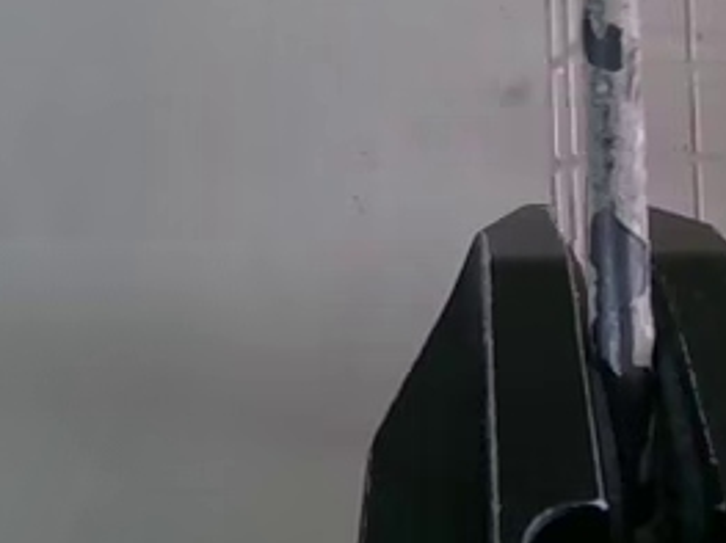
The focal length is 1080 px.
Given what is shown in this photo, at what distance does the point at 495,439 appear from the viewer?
0.07 m

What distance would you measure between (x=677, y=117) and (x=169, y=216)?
86 mm

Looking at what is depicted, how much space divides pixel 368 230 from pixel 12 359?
0.207 ft

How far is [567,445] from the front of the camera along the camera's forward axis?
0.208 feet

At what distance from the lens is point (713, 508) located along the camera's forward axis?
0.200 ft

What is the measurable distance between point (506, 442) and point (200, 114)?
0.419ft

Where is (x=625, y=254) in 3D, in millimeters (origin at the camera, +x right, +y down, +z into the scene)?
(17, -1, 69)

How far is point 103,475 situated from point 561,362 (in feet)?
0.44

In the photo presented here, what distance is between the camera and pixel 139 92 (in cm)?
18.2

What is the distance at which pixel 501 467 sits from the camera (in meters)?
0.06

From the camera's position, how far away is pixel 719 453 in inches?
2.48

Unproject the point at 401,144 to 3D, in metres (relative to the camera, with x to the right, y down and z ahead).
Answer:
(0.006, -0.021, 0.178)

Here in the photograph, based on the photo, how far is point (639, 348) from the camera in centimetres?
7.1

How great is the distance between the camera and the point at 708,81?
6.69 inches

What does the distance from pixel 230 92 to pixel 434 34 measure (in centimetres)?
3.5

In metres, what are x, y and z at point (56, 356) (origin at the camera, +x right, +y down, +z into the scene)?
(-0.050, 0.014, 0.187)

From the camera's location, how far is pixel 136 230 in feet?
0.60
